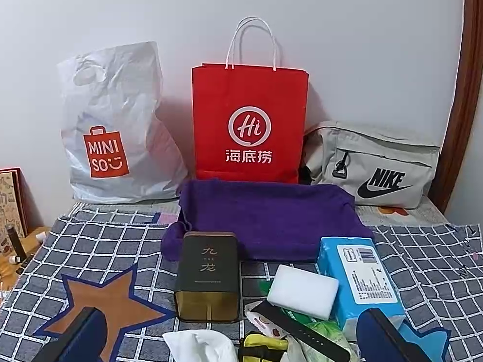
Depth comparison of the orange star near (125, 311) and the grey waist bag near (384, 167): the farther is the grey waist bag.
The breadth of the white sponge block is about 5 cm.
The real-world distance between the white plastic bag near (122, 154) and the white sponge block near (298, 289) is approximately 39 cm.
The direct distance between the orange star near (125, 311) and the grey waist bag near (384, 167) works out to 59 cm.
